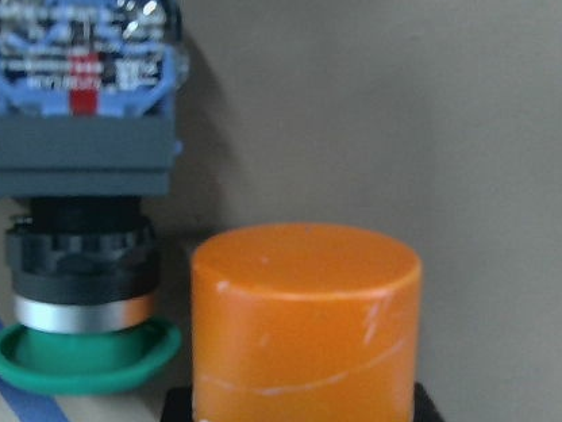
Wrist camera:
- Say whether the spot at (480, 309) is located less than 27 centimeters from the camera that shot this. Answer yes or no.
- Yes.
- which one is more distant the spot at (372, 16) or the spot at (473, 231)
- The spot at (473, 231).
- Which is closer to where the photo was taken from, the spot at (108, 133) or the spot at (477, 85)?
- The spot at (108, 133).
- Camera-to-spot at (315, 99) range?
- Approx. 15.2 centimeters.
